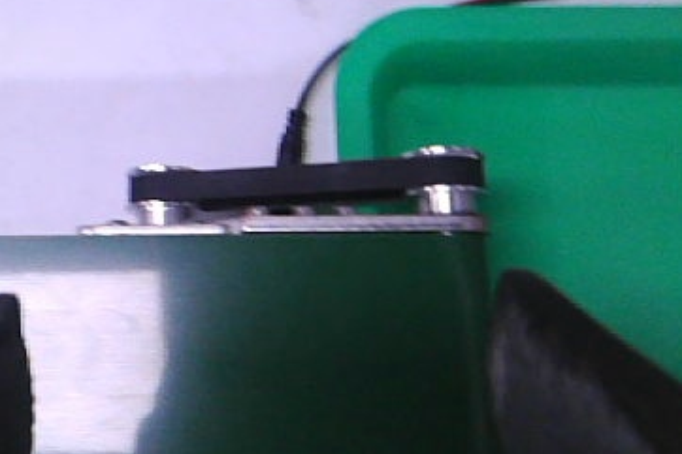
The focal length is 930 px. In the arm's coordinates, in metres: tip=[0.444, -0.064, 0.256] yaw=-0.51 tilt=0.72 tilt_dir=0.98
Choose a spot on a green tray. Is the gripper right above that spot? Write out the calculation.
Green tray: at (673, 145)
Spot straight below the gripper: (232, 408)
Gap right in the image ≈ 0.175 m
Gap up in the image ≈ 0.097 m
Image right, in the arm's axes = (cos(yaw), sin(yaw)) = (cos(-0.51), sin(-0.51)) = (0.873, -0.488)
Image up, in the arm's axes = (-sin(yaw), cos(yaw)) = (0.488, 0.873)
Move = gap right * image right + gap up * image up = 0.175 * (0.873, -0.488) + 0.097 * (0.488, 0.873) = (0.200, -0.001) m
New position = tip + move = (0.444, -0.064) + (0.200, -0.001) = (0.644, -0.065) m
Length of the move = sqrt(0.200^2 + (-0.001)^2) = 0.200 m
Lined up (within 0.02 m)? 0.200 >= 0.02, so no
